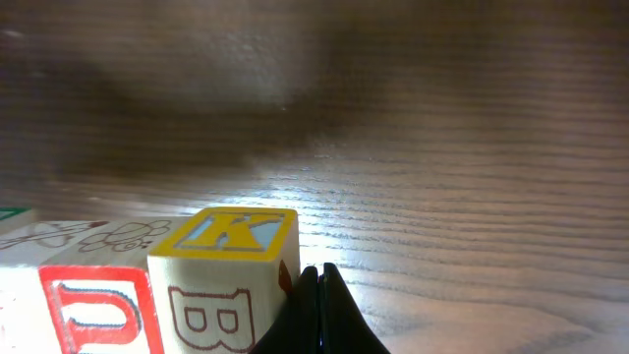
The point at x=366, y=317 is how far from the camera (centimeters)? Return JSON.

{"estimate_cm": 16.2}

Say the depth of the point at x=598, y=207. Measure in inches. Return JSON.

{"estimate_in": 5.6}

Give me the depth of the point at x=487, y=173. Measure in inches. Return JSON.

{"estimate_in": 5.6}

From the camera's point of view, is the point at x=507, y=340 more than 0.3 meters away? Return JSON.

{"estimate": false}

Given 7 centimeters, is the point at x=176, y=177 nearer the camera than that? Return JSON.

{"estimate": false}

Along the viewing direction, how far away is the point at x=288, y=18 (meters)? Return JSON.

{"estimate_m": 0.129}

